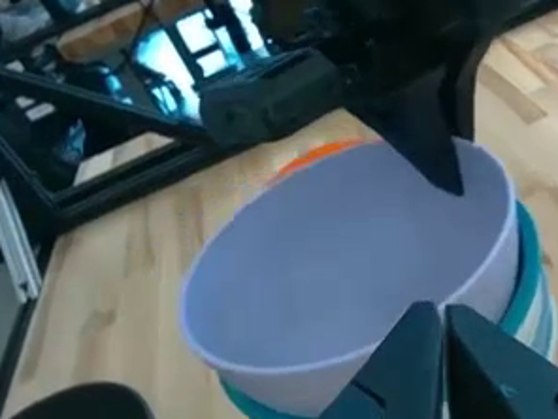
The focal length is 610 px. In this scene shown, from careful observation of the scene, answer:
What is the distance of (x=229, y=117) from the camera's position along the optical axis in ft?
0.740

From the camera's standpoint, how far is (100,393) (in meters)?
0.400

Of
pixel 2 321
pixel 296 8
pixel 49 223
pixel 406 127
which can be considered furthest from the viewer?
pixel 49 223

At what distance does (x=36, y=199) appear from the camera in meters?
0.756

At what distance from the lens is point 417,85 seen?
247mm

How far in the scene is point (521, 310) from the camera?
22.1cm

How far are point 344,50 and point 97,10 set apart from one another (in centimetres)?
171.1

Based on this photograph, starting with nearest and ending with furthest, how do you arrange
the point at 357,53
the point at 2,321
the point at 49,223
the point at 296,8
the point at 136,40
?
the point at 357,53
the point at 296,8
the point at 2,321
the point at 49,223
the point at 136,40

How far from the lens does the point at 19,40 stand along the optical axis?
6.149 feet

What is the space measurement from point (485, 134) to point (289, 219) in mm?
321

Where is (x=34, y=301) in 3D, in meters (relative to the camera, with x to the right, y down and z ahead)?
(-0.246, 0.095, 0.690)

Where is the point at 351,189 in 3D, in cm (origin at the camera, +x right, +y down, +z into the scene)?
(3.7, -1.0, 31.1)

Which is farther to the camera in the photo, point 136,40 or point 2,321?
point 136,40

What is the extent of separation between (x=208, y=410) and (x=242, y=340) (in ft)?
0.633

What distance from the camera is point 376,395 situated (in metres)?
0.070

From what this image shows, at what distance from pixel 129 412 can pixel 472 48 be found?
0.287 meters

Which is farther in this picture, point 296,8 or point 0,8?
point 0,8

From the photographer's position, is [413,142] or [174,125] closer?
[413,142]

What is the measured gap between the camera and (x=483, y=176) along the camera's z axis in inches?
10.26

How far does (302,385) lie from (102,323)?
0.425m

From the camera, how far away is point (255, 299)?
0.295 meters

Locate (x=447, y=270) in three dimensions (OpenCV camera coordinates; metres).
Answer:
(0.081, 0.030, 0.287)

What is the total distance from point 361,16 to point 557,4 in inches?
22.72
